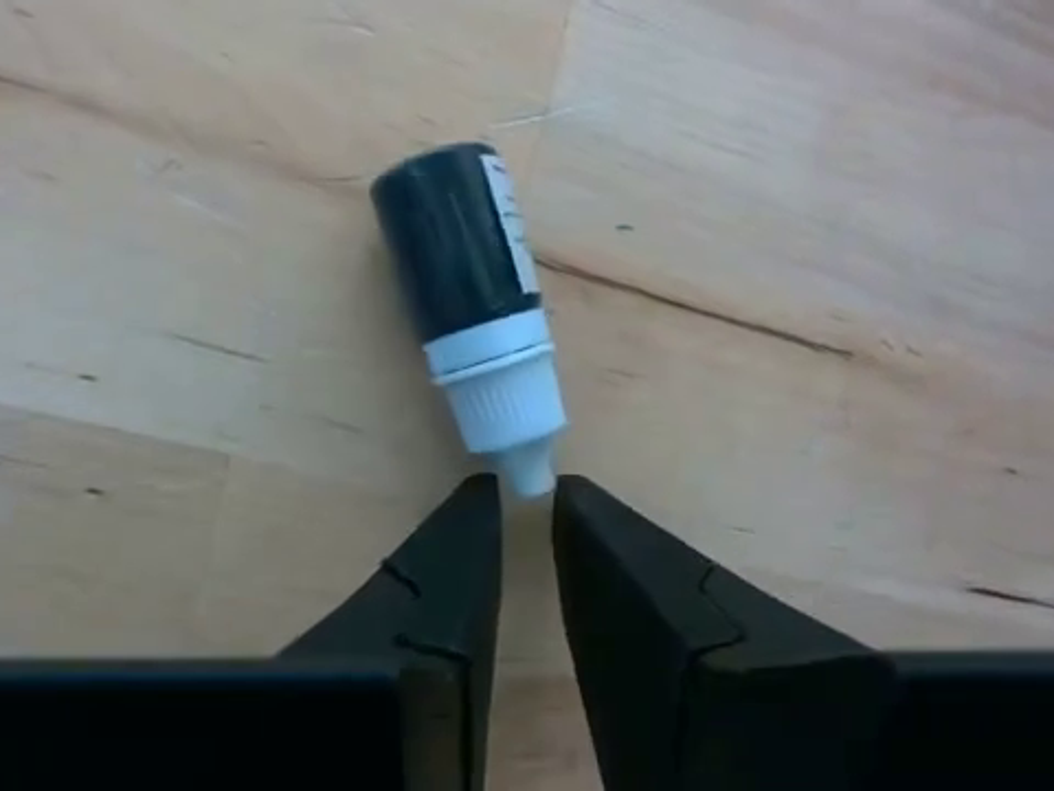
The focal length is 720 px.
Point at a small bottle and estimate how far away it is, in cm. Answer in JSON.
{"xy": [442, 196], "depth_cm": 8.5}
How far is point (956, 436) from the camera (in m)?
0.119
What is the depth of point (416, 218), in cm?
8.6
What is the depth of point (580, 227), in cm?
10.6
